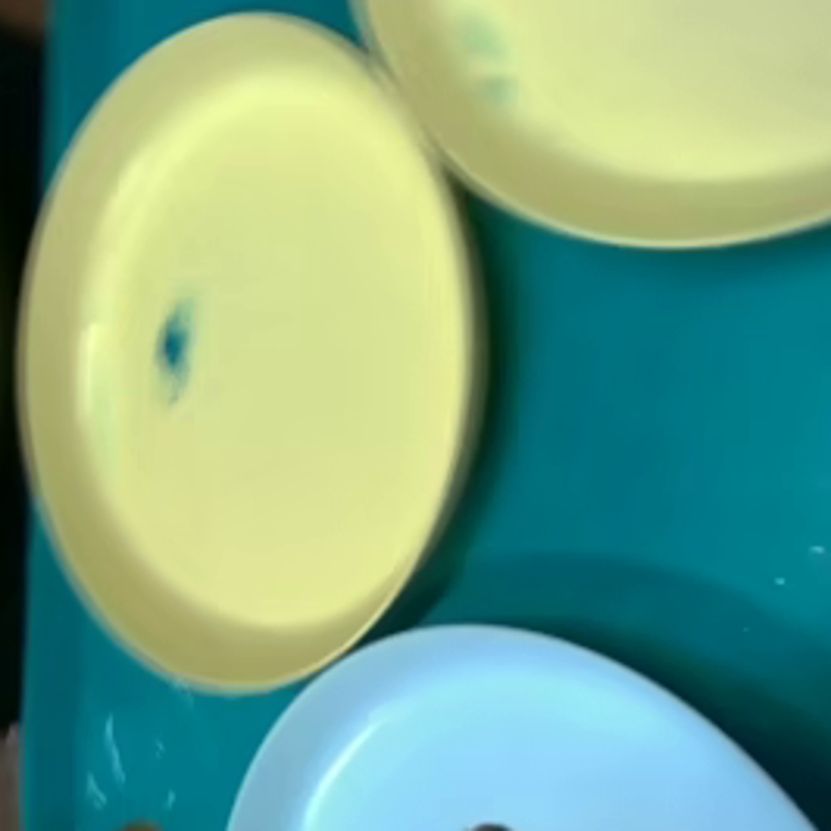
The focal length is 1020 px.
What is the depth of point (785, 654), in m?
0.204
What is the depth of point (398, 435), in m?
0.263
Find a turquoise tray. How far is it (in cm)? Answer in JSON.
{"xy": [788, 504], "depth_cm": 20.2}
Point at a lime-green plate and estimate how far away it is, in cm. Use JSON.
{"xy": [245, 317], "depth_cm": 29.9}
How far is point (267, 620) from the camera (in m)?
0.298
